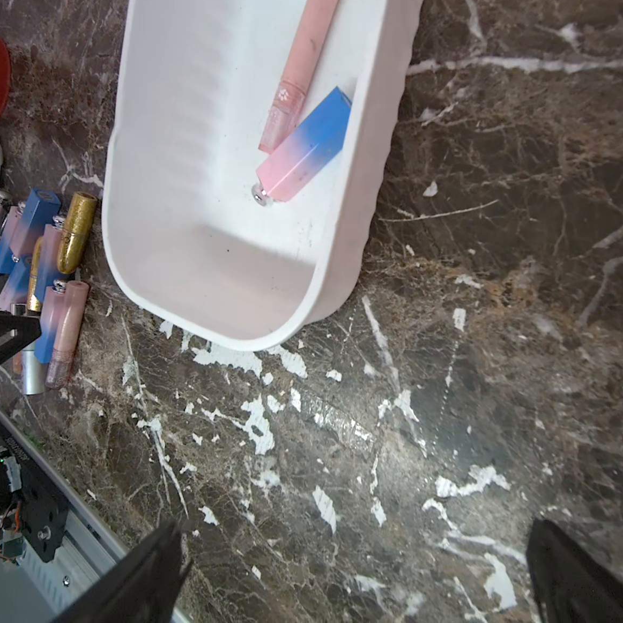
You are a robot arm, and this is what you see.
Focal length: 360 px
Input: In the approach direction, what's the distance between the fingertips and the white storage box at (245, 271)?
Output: 0.177 m ahead.
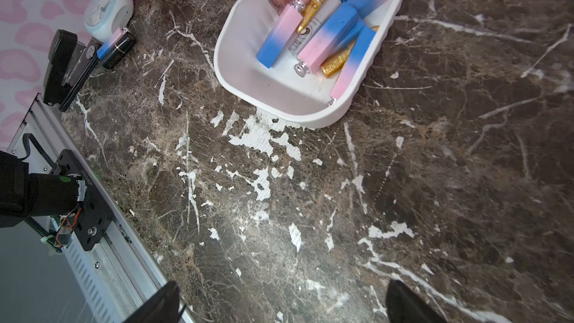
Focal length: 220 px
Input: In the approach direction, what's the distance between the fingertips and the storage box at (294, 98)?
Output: 0.206 m ahead.
